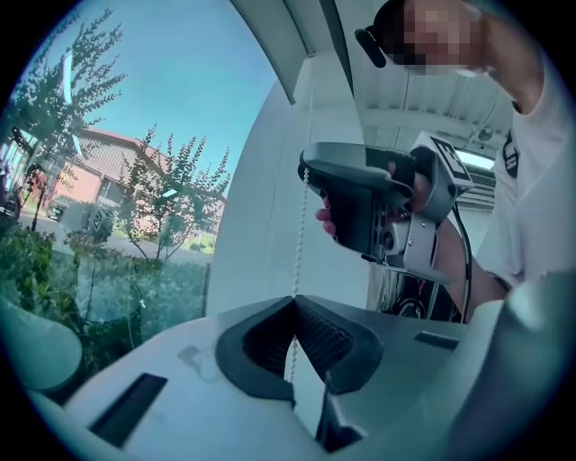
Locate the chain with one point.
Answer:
[306,181]

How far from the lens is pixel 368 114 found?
3.644 ft
